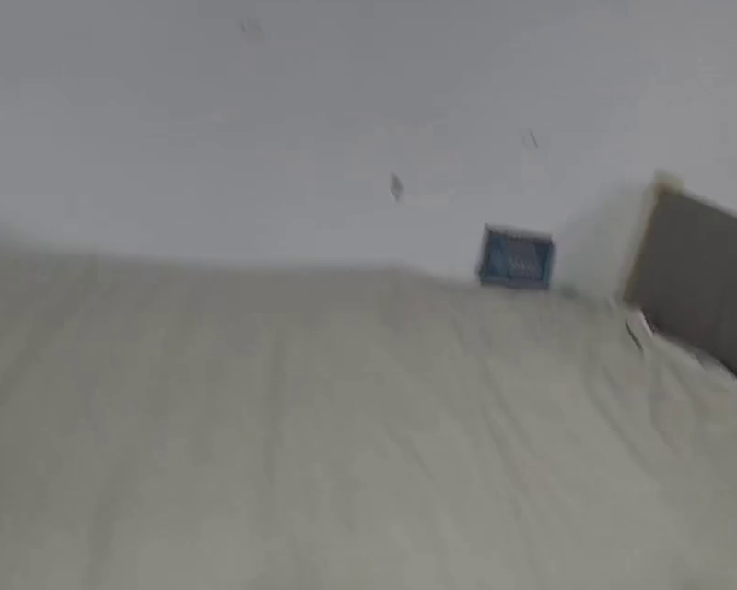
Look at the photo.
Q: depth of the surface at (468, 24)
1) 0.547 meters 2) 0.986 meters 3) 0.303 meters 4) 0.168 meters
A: 2
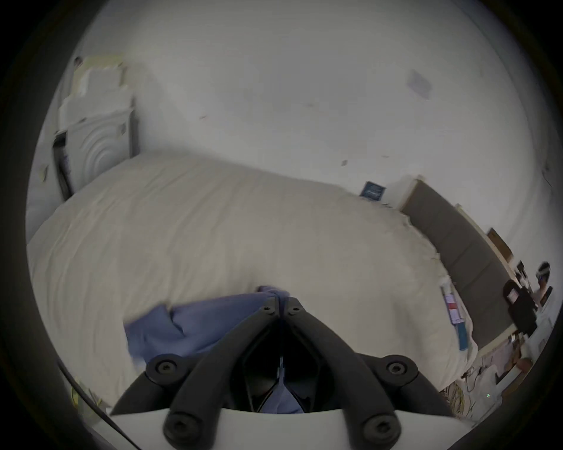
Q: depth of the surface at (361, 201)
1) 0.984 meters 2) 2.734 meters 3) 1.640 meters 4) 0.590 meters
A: 1
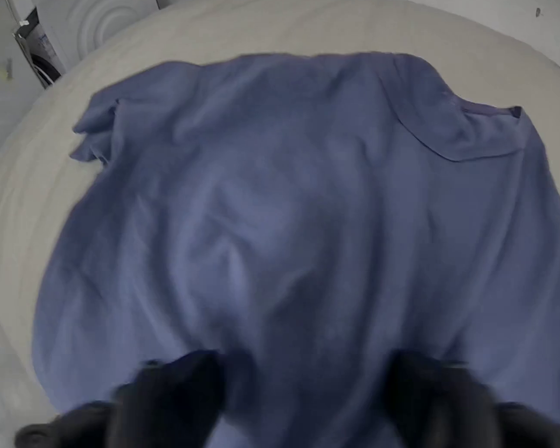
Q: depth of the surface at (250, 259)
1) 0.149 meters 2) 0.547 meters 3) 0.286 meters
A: 1
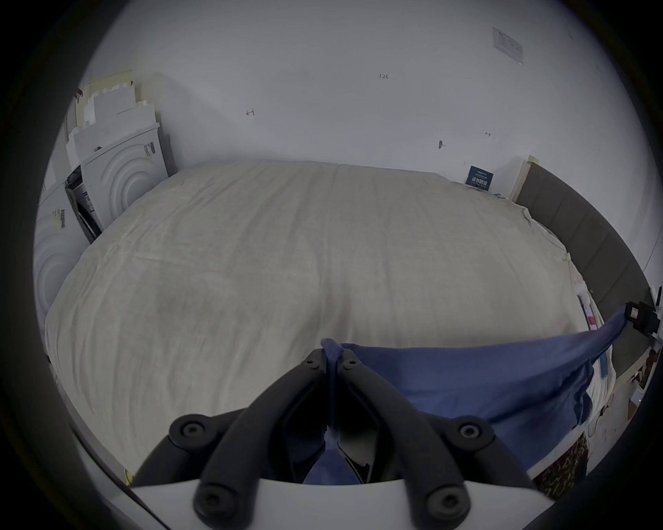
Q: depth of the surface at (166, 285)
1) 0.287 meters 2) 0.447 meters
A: 1
